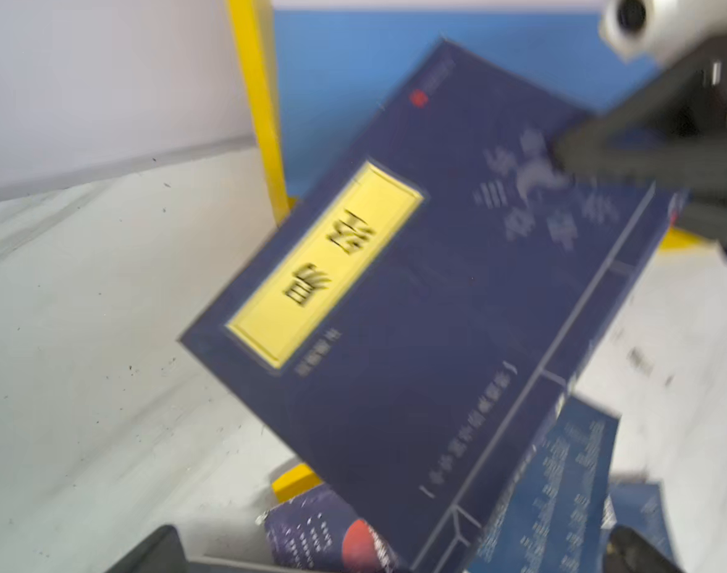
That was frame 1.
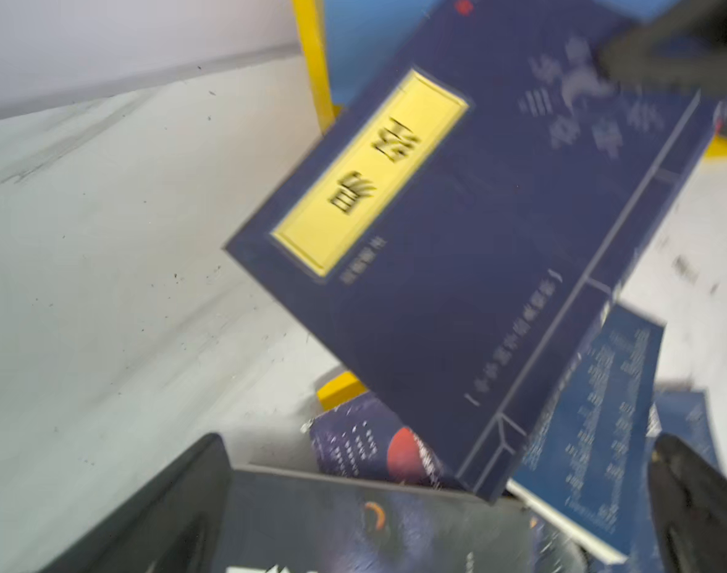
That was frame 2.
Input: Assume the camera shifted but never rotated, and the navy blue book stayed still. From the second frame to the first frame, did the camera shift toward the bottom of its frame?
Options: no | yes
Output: no
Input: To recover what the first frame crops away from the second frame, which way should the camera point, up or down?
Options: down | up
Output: down
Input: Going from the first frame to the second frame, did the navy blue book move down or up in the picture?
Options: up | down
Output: up
